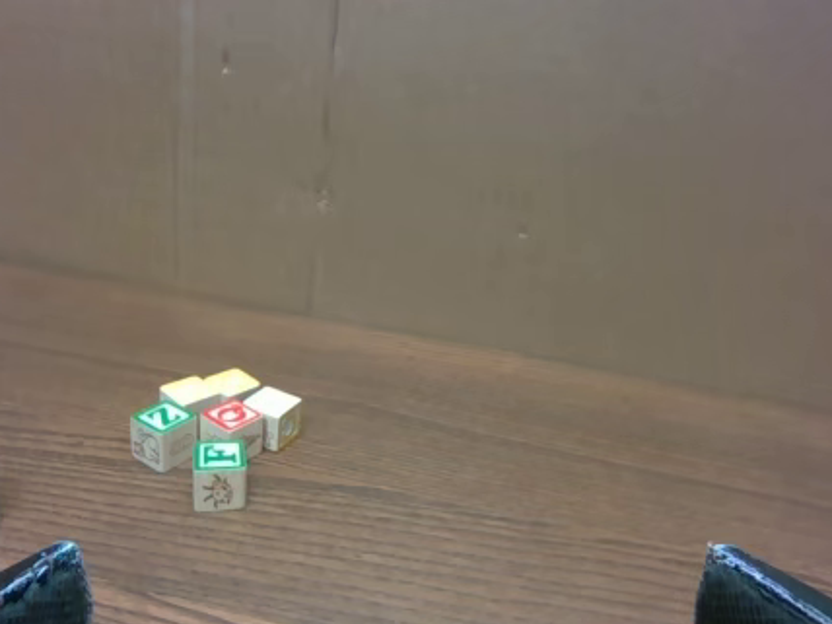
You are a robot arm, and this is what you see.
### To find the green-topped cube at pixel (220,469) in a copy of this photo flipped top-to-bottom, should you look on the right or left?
Left

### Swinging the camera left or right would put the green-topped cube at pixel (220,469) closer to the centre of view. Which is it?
Left

